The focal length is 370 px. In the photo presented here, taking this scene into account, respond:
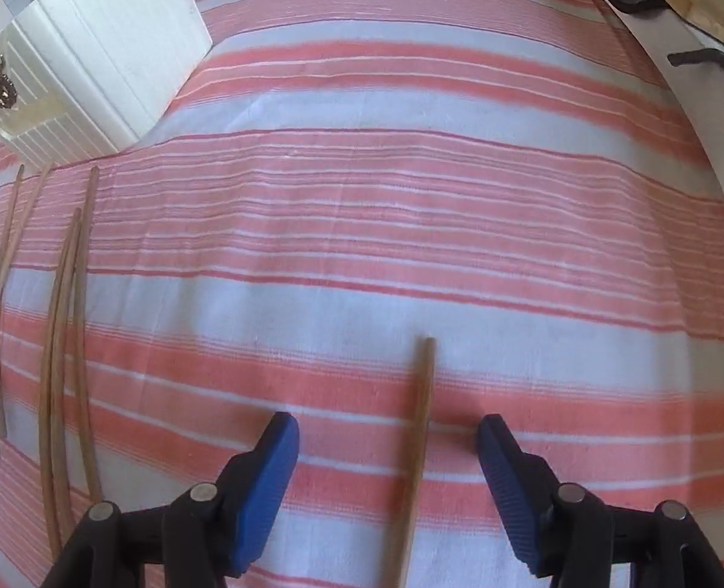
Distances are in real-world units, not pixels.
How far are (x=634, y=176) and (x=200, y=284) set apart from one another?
0.676 ft

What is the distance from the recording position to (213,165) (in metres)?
0.168

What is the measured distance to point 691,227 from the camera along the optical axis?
0.128 meters

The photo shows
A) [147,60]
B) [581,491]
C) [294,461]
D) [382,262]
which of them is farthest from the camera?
[147,60]

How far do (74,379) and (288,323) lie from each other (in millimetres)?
118

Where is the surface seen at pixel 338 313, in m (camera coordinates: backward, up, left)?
(-0.132, -0.007, 0.008)

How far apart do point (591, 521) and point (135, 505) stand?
0.160m

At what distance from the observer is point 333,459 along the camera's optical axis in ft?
0.377

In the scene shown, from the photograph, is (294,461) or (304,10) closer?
(294,461)

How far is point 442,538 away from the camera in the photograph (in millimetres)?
101

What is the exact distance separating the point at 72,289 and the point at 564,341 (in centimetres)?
23.3

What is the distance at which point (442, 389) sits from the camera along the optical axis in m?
0.119

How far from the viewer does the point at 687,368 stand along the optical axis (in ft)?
0.351

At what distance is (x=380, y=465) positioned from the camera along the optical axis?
11.3cm

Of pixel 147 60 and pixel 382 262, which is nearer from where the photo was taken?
pixel 382 262

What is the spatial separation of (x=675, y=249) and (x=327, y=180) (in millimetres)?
162

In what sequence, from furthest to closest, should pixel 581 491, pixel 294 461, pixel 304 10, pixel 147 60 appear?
pixel 304 10
pixel 147 60
pixel 294 461
pixel 581 491

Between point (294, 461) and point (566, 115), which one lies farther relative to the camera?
point (566, 115)

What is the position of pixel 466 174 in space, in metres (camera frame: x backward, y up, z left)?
(-0.147, 0.051, -0.043)

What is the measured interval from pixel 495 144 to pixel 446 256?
2.51 inches

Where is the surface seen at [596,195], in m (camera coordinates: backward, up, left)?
(-0.138, 0.046, -0.103)

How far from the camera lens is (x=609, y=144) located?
0.147 m

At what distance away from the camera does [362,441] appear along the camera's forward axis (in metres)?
0.116
